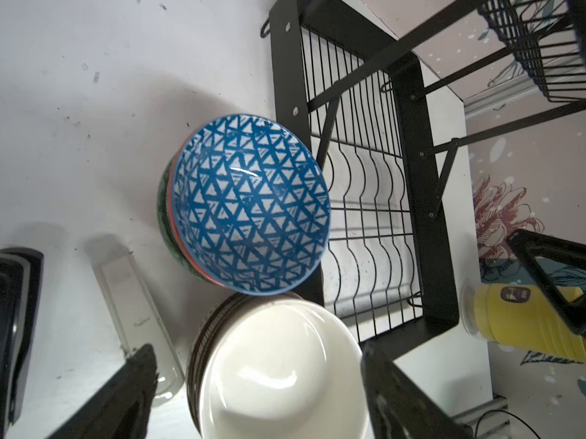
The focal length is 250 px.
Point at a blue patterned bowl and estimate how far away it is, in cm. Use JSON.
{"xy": [249, 197], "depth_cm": 21.7}
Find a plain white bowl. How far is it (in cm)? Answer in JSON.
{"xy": [281, 386], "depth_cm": 19.2}
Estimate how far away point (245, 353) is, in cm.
18.2
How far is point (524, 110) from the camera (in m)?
0.65
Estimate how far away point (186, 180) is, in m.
0.17
